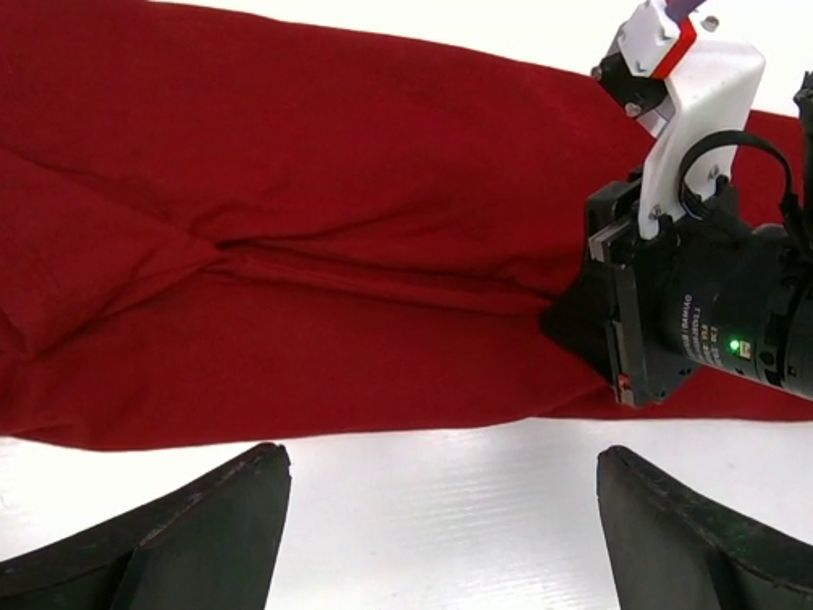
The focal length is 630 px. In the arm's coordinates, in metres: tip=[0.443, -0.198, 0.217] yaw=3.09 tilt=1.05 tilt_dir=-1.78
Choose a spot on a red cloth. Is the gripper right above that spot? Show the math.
Red cloth: at (231, 225)
Spot straight below the gripper: (362, 466)
Offset right in the image ≈ -0.070 m
Offset up in the image ≈ 0.123 m
Image right, in the arm's axes = (cos(yaw), sin(yaw)) = (cos(3.09), sin(3.09)) = (-0.999, 0.052)
Image up, in the arm's axes = (-sin(yaw), cos(yaw)) = (-0.052, -0.999)
Move = offset right × image right + offset up × image up = -0.070 × (-0.999, 0.052) + 0.123 × (-0.052, -0.999) = (0.064, -0.127) m
Goal = tip + move = (0.443, -0.198) + (0.064, -0.127) = (0.507, -0.325) m
Length of the move = √(0.064² + (-0.127)²) = 0.142 m
Lined up (within 0.02 m)? 0.142 ≥ 0.02, so no
